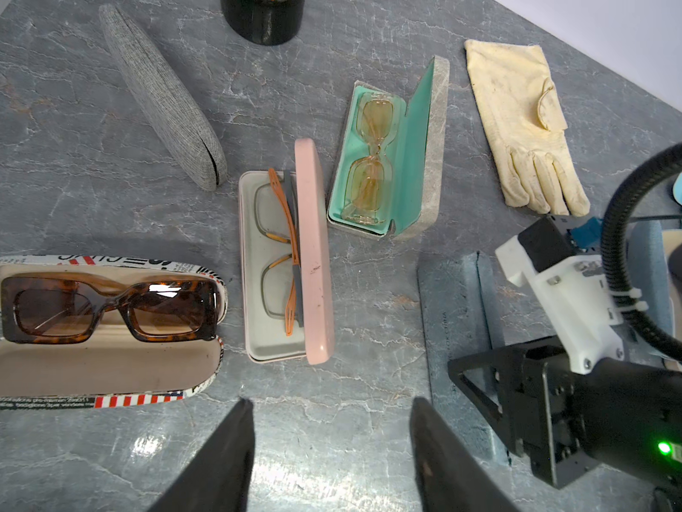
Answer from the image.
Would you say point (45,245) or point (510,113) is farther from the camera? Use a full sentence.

Of point (45,245) and point (510,113), the one sitting further away is point (510,113).

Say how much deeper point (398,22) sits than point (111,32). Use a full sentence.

The camera's distance to point (398,22) is greater than its distance to point (111,32) by 16.5 centimeters.

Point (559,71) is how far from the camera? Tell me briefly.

The camera sees point (559,71) at a depth of 45.4 centimeters.

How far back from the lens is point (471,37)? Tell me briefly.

The photo places point (471,37) at a depth of 41.3 centimeters.

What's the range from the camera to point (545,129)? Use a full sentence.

From where the picture was taken, point (545,129) is about 41.2 centimeters away.

